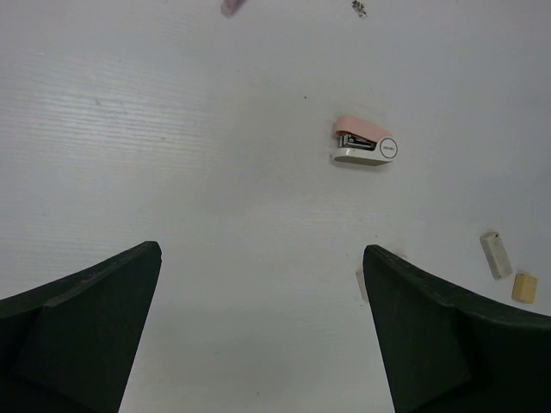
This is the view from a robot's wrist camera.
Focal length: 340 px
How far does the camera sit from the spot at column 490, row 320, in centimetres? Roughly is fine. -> About 7 centimetres.
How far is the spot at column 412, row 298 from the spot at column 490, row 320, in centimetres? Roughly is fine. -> Around 3 centimetres, point to point.
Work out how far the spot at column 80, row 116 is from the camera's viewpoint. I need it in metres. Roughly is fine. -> About 0.27 metres from the camera.
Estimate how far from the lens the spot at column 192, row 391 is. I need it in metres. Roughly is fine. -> About 0.29 metres.
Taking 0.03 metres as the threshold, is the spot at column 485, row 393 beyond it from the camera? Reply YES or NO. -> YES
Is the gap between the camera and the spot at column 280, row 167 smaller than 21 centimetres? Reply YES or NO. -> NO
